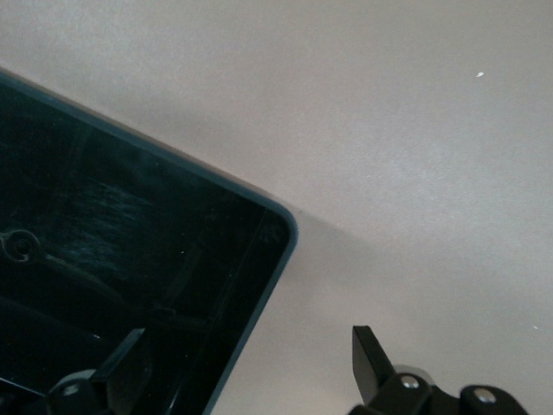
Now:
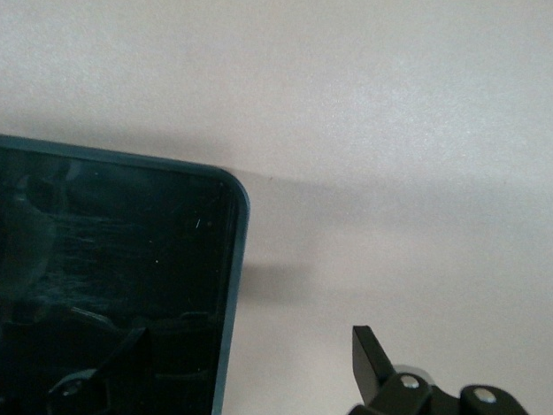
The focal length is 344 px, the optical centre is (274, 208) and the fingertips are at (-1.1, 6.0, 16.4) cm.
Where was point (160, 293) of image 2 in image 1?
[180, 281]
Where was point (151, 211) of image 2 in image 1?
[194, 210]
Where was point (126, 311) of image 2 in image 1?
[141, 287]
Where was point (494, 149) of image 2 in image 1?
[492, 244]
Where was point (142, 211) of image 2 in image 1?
[187, 207]
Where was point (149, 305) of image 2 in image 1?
[163, 287]
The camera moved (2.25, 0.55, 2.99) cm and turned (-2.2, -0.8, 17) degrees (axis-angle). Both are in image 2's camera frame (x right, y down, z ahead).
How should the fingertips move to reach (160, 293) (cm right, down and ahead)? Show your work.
In image 1: (180, 281)
Lens distortion: small
With the camera's turn undone = (180, 281) rotated by (2.2, 0.8, -17) degrees = (209, 290)
Disparity in x = 209 − 160 = 49 px
Pixels from centre = 209 − 274 = -65 px
Depth = (focal length × move right − pixels from centre × move ahead) / disparity = (344 × 2.25 − (-65) × 2.99) / 49 = (774 − (-194.35)) / 49 = 968.35 / 49 = 19.8 cm
Right of the camera = (x − centre x) × depth / focal length = (160 − 274) × 19.8 / 344 = -6.6 cm
Down from the camera = (y − centre y) × depth / focal length = (293 − 208) × 19.8 / 344 = 4.9 cm
Offset = (right, down, depth) − fingertips = (-6.6, 4.9, 19.8) − (-1.1, 6.0, 16.4) = (-5.5, -1.1, 3.4) cm
If I closed now, would that point be between the fingertips? no
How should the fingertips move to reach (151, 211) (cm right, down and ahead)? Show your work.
In image 1: (194, 210)
Lens distortion: small
With the camera's turn undone = (194, 210) rotated by (2.2, 0.8, -17) degrees = (201, 220)
Disparity in x = 201 − 151 = 50 px
Pixels from centre = 201 − 274 = -73 px
Depth = (focal length × move right − pixels from centre × move ahead) / disparity = (344 × 2.25 − (-73) × 2.99) / 50 = (774 − (-218.27)) / 50 = 992.27 / 50 = 19.8 cm
Right of the camera = (x − centre x) × depth / focal length = (151 − 274) × 19.8 / 344 = -7.1 cm
Down from the camera = (y − centre y) × depth / focal length = (211 − 208) × 19.8 / 344 = 0.2 cm
Offset = (right, down, depth) − fingertips = (-7.1, 0.2, 19.8) − (-1.1, 6.0, 16.4) = (-6.0, -5.8, 3.4) cm
If I closed now, would that point be between the fingertips? no
